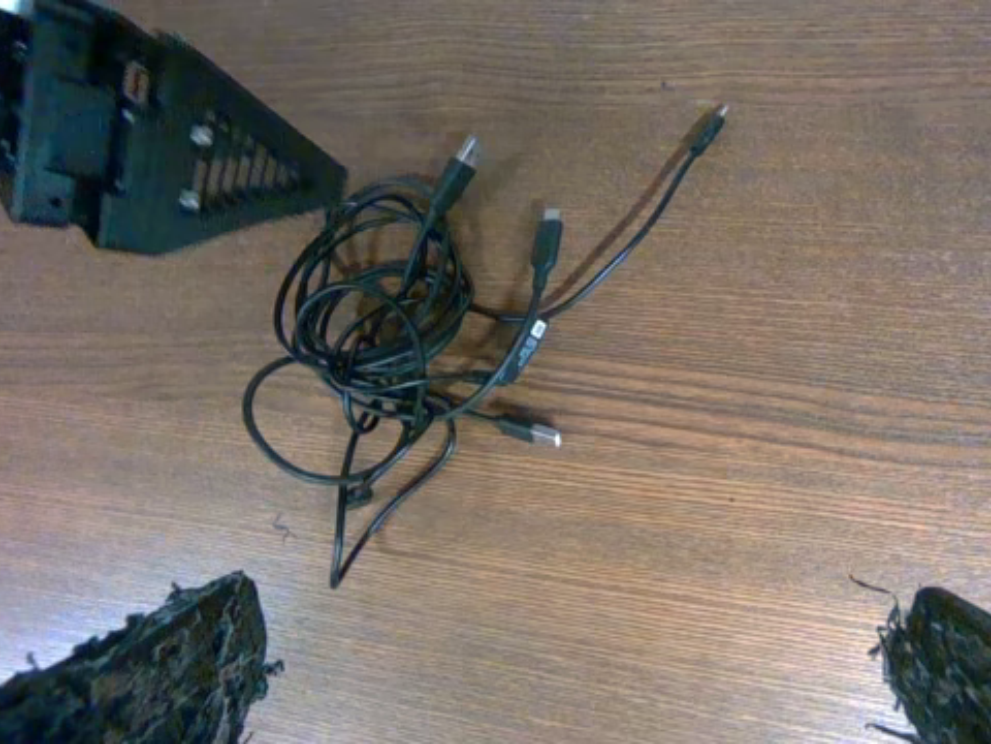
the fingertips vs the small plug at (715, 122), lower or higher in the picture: lower
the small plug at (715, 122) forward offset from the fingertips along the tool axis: 27.9 cm
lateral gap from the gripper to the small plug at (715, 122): right: 6.0 cm
